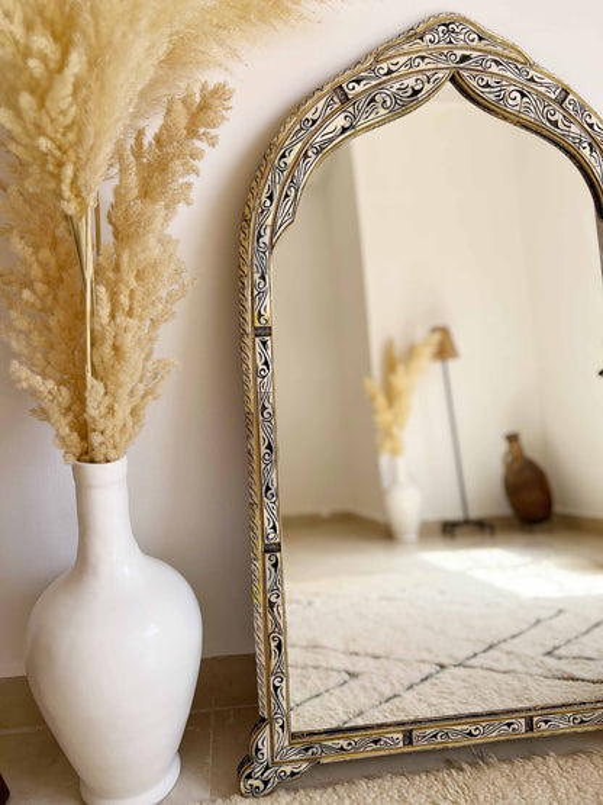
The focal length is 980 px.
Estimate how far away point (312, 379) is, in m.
1.56
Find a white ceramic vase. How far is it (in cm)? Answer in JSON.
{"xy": [116, 653], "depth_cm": 138.2}
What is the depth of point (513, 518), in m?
1.63
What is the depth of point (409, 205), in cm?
162.7
